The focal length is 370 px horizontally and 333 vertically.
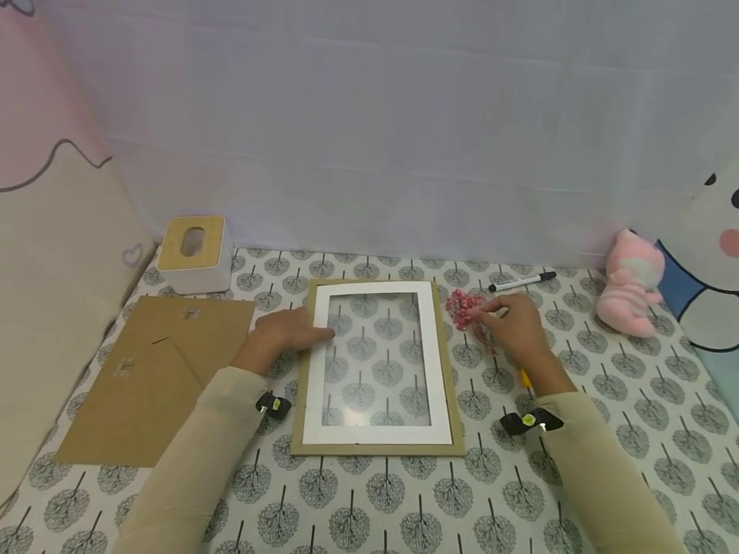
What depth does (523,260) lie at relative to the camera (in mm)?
735

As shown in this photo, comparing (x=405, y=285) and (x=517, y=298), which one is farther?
(x=405, y=285)

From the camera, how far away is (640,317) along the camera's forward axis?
61.9 cm

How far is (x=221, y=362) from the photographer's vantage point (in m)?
0.58

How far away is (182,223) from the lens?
0.63 meters

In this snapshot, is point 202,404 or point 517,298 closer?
point 202,404

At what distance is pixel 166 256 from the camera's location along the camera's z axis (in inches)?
24.02

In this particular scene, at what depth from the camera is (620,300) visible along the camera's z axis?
608mm

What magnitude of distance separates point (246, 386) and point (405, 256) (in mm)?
417

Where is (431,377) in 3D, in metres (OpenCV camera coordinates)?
(0.097, 0.172, 0.571)

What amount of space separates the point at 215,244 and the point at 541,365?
55.2cm

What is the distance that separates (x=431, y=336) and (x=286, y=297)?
269 millimetres

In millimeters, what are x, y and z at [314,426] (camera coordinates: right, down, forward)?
(-78, 236, 519)

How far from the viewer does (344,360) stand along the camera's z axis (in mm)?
597

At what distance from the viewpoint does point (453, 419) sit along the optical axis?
21.11 inches

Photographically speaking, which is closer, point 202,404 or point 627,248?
point 202,404

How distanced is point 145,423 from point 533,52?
0.75 meters

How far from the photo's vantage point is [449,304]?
669mm

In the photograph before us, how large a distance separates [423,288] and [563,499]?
0.38 meters

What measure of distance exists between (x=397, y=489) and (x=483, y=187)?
513 millimetres

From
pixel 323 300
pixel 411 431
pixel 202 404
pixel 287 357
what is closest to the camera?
pixel 202 404

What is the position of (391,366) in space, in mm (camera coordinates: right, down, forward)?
(36, 160, 596)

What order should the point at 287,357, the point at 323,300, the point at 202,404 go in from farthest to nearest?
the point at 323,300 → the point at 287,357 → the point at 202,404
